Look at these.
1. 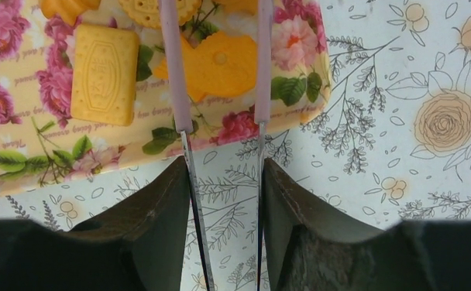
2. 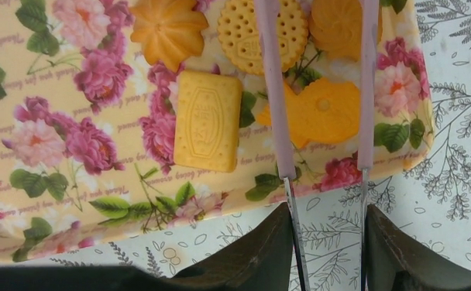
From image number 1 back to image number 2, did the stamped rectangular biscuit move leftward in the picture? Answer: No.
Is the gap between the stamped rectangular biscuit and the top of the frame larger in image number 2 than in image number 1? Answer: Yes.
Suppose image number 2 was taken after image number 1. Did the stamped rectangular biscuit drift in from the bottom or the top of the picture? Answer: The top.
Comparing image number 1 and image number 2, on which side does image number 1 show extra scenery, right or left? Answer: Right.
